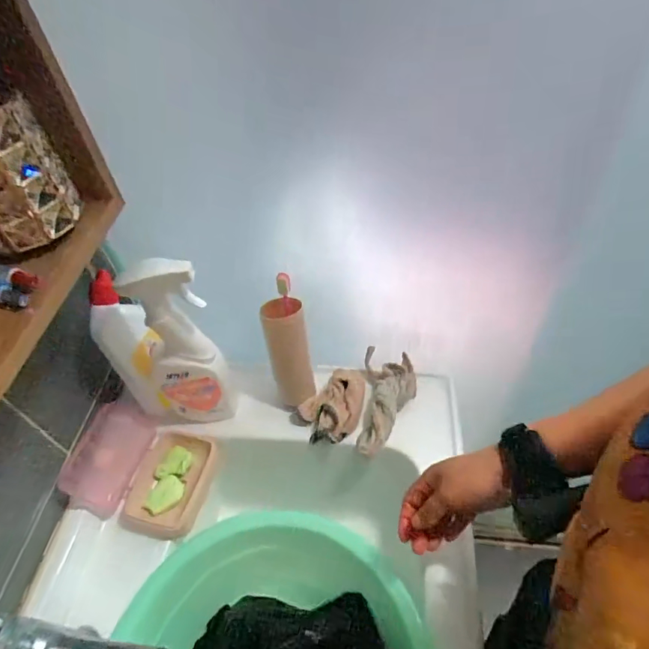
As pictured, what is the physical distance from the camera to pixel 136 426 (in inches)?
25.46

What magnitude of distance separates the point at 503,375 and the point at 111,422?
1.854ft

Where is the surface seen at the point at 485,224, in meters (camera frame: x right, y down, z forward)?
(0.211, -0.131, 0.601)

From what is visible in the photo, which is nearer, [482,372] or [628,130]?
[628,130]

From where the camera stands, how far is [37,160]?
365 mm

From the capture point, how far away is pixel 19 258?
15.22 inches

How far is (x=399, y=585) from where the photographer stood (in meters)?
0.494

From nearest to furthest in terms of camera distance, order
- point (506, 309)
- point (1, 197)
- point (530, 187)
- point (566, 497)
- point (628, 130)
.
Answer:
1. point (1, 197)
2. point (566, 497)
3. point (628, 130)
4. point (530, 187)
5. point (506, 309)

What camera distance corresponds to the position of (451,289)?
661mm

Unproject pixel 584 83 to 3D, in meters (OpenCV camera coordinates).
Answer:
(0.255, -0.236, 0.450)

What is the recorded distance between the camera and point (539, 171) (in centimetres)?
54.0

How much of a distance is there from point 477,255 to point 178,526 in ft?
1.735

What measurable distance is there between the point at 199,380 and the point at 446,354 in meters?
0.361

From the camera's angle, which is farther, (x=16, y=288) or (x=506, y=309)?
(x=506, y=309)

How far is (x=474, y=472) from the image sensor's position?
43.7 cm

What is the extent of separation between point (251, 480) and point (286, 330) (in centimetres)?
24.6

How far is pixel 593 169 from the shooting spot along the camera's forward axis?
529mm

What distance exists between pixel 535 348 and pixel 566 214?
198 millimetres

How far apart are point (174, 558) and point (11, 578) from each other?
158mm

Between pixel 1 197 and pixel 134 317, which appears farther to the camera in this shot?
pixel 134 317

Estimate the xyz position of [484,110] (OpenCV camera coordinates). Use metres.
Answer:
(0.166, -0.223, 0.478)

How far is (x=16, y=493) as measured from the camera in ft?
1.662

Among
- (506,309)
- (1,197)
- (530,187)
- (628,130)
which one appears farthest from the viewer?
(506,309)
